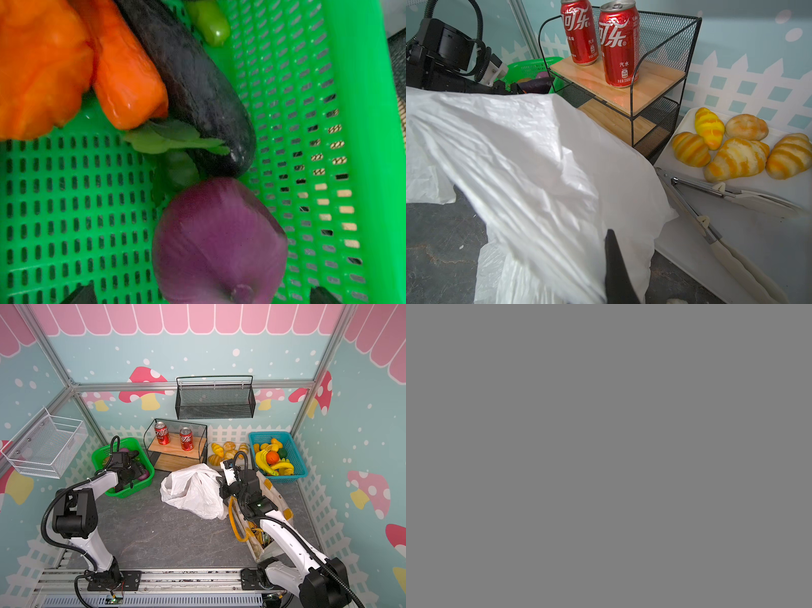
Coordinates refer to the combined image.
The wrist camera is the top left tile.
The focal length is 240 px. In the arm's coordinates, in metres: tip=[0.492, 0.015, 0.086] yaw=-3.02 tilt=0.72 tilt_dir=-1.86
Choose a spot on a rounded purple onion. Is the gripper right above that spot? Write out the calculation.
Rounded purple onion: at (218, 251)
Going straight down, the gripper lands at: (185, 289)
Offset right in the picture ≈ 0.013 m
Offset up in the picture ≈ 0.017 m
Picture right, in the arm's axes = (cos(yaw), sin(yaw)) = (cos(-3.02), sin(-3.02)) = (-0.993, -0.121)
Picture up, in the arm's axes = (-sin(yaw), cos(yaw)) = (0.121, -0.993)
Move = offset right × picture right + offset up × picture up = 0.013 × (-0.993, -0.121) + 0.017 × (0.121, -0.993) = (-0.011, -0.018) m
Goal = tip + move = (0.492, 0.015) + (-0.011, -0.018) = (0.481, -0.003) m
Distance to move = √((-0.011)² + (-0.018)²) = 0.021 m
Lined up (within 0.02 m)? 0.021 ≥ 0.02, so no
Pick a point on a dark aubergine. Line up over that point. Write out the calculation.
Dark aubergine: at (197, 94)
Going straight down, the gripper lands at: (185, 289)
Offset right in the picture ≈ 0.011 m
Offset up in the picture ≈ 0.095 m
Picture right, in the arm's axes = (cos(yaw), sin(yaw)) = (cos(-3.02), sin(-3.02)) = (-0.993, -0.121)
Picture up, in the arm's axes = (-sin(yaw), cos(yaw)) = (0.121, -0.993)
Move = offset right × picture right + offset up × picture up = 0.011 × (-0.993, -0.121) + 0.095 × (0.121, -0.993) = (0.001, -0.096) m
Goal = tip + move = (0.492, 0.015) + (0.001, -0.096) = (0.493, -0.081) m
Distance to move = √(0.001² + (-0.096)²) = 0.096 m
Lined up before the move (within 0.02 m)? 0.096 ≥ 0.02, so no
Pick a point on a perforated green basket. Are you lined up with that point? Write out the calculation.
Perforated green basket: at (373, 143)
Going straight down, the gripper lands at: (185, 289)
Offset right in the picture ≈ 0.073 m
Offset up in the picture ≈ 0.060 m
Picture right, in the arm's axes = (cos(yaw), sin(yaw)) = (cos(-3.02), sin(-3.02)) = (-0.993, -0.121)
Picture up, in the arm's axes = (-sin(yaw), cos(yaw)) = (0.121, -0.993)
Move = offset right × picture right + offset up × picture up = 0.073 × (-0.993, -0.121) + 0.060 × (0.121, -0.993) = (-0.065, -0.068) m
Goal = tip + move = (0.492, 0.015) + (-0.065, -0.068) = (0.427, -0.053) m
Distance to move = √((-0.065)² + (-0.068)²) = 0.094 m
Lined up (within 0.02 m)? 0.094 ≥ 0.02, so no
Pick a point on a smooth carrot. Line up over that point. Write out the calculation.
Smooth carrot: at (127, 79)
Going straight down, the gripper lands at: (185, 289)
Offset right in the picture ≈ -0.029 m
Offset up in the picture ≈ 0.097 m
Picture right, in the arm's axes = (cos(yaw), sin(yaw)) = (cos(-3.02), sin(-3.02)) = (-0.993, -0.121)
Picture up, in the arm's axes = (-sin(yaw), cos(yaw)) = (0.121, -0.993)
Move = offset right × picture right + offset up × picture up = -0.029 × (-0.993, -0.121) + 0.097 × (0.121, -0.993) = (0.041, -0.093) m
Goal = tip + move = (0.492, 0.015) + (0.041, -0.093) = (0.533, -0.078) m
Distance to move = √(0.041² + (-0.093)²) = 0.102 m
Lined up before the move (within 0.02 m)? 0.102 ≥ 0.02, so no
